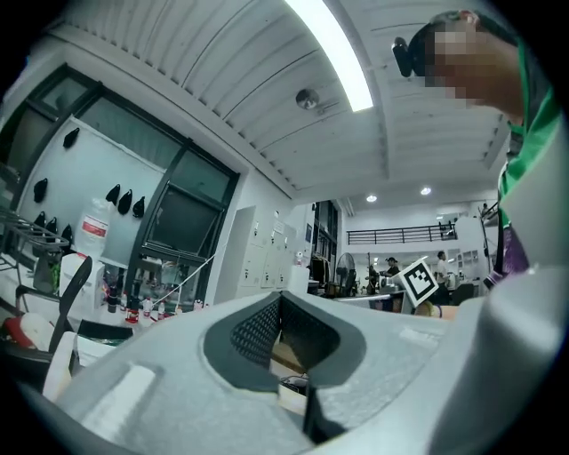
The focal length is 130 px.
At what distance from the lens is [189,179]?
5.585 ft

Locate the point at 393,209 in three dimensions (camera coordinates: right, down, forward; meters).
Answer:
(5.246, -0.791, 5.290)

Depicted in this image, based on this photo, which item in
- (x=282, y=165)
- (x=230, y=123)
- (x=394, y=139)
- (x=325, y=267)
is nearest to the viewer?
(x=394, y=139)

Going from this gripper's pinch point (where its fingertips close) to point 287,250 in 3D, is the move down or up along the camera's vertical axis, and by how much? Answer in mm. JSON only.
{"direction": "down", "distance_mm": 299}

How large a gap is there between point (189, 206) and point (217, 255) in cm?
78.6

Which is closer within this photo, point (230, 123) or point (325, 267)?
point (230, 123)

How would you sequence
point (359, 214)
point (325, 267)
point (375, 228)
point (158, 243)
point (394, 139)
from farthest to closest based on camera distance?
point (359, 214)
point (375, 228)
point (325, 267)
point (158, 243)
point (394, 139)

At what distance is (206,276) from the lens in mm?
1651

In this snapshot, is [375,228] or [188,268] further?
[375,228]

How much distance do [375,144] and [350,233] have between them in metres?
5.339

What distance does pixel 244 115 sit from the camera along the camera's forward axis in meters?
1.473

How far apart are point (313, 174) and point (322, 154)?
20.58 inches

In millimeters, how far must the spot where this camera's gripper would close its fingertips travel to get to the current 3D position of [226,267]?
1575

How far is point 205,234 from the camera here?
6.206ft

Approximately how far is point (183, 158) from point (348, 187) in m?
2.767

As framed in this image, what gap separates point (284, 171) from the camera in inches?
97.94

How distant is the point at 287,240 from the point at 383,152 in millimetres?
1975

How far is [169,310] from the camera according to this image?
1174 millimetres

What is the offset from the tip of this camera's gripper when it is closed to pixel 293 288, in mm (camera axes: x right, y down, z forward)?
(166, 914, 1851)

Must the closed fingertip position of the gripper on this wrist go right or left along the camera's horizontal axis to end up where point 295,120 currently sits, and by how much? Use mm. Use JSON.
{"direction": "right", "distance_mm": 160}

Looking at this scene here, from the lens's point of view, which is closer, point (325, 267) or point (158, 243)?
point (158, 243)

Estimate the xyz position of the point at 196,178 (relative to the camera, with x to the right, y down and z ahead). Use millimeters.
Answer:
(-1307, -732, 1792)

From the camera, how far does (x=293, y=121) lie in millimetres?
1482

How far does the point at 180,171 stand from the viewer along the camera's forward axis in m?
1.590

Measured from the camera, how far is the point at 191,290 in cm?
173.8

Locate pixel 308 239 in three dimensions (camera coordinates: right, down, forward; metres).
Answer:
(0.673, 0.359, 3.495)

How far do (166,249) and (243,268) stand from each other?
3.273 feet
